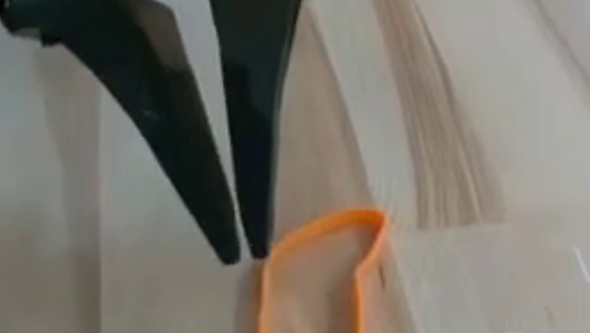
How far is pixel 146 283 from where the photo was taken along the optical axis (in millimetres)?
213

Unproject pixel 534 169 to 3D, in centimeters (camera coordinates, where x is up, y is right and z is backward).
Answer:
(-0.2, 8.2, -25.6)

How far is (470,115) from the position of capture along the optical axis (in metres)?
0.274

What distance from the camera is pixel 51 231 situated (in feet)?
0.739

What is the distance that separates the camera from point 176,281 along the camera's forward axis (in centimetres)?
21.4

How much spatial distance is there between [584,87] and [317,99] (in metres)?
0.104

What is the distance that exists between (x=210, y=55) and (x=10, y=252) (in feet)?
0.374

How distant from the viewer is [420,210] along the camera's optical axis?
0.786 feet

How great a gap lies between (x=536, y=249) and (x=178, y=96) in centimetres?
12.2

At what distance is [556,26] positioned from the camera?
1.044 feet

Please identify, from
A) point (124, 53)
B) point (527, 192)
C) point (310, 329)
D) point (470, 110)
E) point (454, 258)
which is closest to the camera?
point (124, 53)

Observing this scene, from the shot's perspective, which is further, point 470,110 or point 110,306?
point 470,110

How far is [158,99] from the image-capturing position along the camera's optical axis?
0.589ft

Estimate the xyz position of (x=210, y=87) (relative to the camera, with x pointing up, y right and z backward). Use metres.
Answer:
(0.028, -0.031, -0.282)

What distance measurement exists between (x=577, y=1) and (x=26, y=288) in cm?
25.7

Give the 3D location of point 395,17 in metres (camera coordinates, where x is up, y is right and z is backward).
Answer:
(0.061, 0.042, -0.316)

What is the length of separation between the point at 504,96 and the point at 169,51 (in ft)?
0.479

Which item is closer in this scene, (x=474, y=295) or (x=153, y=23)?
(x=153, y=23)

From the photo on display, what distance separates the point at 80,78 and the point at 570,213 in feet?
0.585

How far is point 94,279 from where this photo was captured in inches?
8.41

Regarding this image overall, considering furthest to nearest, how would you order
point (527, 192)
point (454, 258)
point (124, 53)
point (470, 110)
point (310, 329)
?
point (470, 110) > point (527, 192) > point (454, 258) > point (310, 329) > point (124, 53)

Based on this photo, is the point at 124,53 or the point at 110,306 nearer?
the point at 124,53

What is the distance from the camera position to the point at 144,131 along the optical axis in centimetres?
18.2
